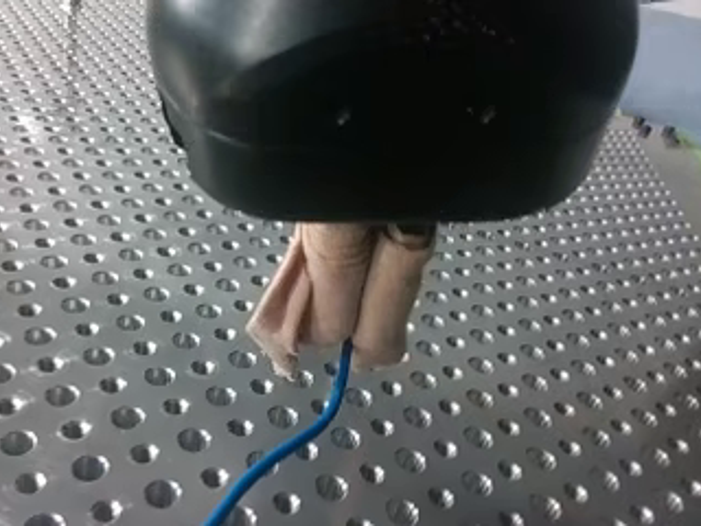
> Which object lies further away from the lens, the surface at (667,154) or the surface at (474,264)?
It would be the surface at (667,154).
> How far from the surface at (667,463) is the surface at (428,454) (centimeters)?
The distance is about 8.5 cm.
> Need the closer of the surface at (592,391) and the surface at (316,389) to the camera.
The surface at (316,389) is the nearer one.
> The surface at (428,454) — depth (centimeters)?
The camera is 20.0 cm from the surface at (428,454).
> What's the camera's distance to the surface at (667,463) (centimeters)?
22.4 cm.
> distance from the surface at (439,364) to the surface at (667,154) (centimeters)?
~45.0 cm
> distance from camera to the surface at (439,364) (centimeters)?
Looks like 24.1 cm.
